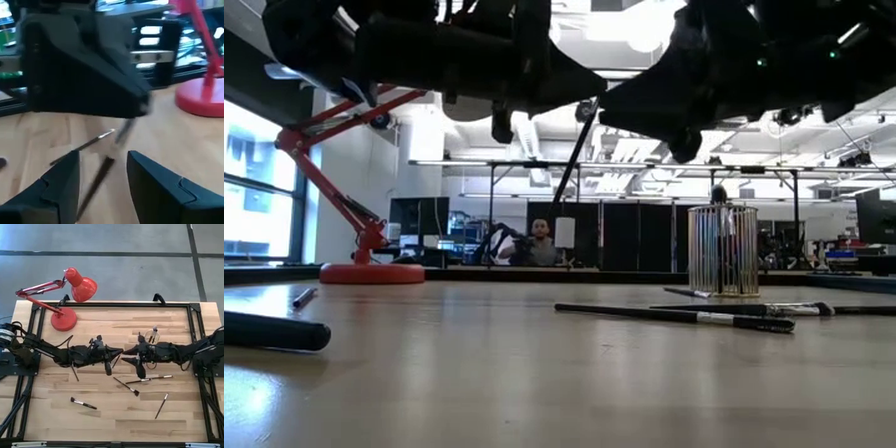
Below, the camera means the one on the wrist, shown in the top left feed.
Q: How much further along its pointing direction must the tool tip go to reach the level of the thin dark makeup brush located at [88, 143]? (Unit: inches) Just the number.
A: 10.9
